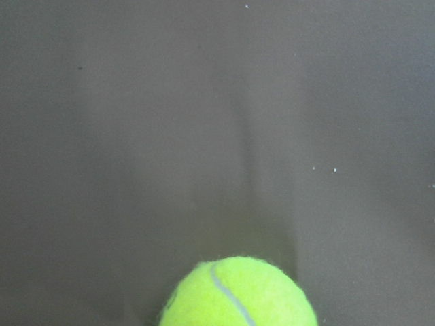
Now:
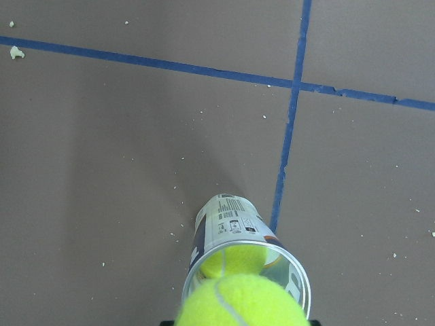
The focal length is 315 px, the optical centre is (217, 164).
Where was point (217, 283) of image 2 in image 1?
moved
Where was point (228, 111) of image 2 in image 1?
out of view
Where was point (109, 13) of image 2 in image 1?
out of view
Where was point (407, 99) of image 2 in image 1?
out of view
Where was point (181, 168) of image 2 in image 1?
out of view
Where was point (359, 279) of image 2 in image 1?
out of view
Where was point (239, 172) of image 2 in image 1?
out of view
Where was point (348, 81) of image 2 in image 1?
out of view
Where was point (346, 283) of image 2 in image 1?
out of view
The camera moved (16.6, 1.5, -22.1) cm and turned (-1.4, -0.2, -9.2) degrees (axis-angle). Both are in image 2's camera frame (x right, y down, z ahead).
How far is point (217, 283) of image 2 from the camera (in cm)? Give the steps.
In image 1: it moved, so can't triangulate
Estimated depth ≈ 16.1 cm
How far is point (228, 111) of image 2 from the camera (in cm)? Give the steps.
In image 1: out of view, so can't triangulate
Estimated depth ≈ 38.9 cm
